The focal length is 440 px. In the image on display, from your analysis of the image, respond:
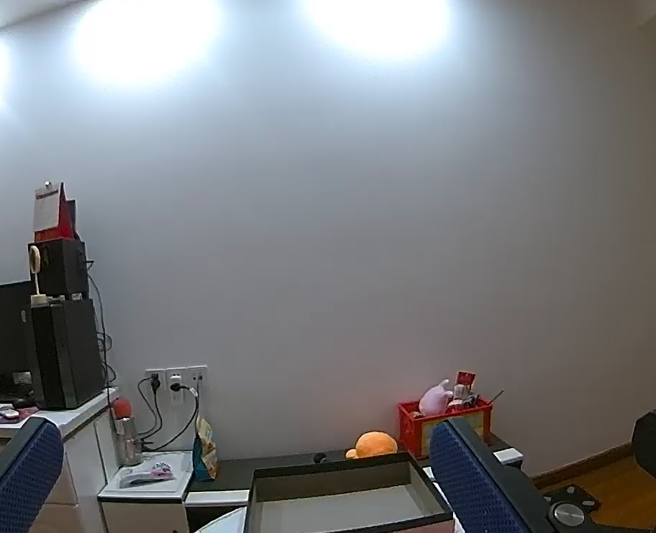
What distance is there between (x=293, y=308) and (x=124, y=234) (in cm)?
71.6

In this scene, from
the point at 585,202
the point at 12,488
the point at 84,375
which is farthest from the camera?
the point at 585,202

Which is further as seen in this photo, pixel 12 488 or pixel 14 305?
pixel 14 305

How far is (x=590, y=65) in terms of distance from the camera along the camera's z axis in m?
1.935

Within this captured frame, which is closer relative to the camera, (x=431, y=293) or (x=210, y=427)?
(x=210, y=427)

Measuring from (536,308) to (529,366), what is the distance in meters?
0.248

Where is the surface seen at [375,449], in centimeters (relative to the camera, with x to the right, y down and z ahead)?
(17.3, 59.6, 137.8)

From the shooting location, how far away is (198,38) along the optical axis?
65.82 inches

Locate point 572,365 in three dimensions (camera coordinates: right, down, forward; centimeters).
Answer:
(116.3, 42.8, 181.3)

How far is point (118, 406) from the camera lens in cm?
142.2

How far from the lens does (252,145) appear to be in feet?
5.484

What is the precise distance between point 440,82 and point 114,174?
143.4cm

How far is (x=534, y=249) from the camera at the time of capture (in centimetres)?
181.2

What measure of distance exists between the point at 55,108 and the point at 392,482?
1.892 meters

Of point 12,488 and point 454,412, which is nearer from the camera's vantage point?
point 12,488

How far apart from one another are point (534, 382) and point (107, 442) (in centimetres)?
176.6

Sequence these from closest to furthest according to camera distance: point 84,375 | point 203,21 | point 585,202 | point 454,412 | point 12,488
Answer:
point 12,488, point 84,375, point 454,412, point 203,21, point 585,202

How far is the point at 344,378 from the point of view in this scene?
166.7cm

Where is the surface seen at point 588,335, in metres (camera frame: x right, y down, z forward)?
(1.257, 0.298, 1.834)

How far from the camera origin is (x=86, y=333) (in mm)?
1390

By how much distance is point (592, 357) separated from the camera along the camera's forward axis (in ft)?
6.013

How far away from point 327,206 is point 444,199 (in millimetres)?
489

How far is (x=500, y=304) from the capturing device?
1.774 m
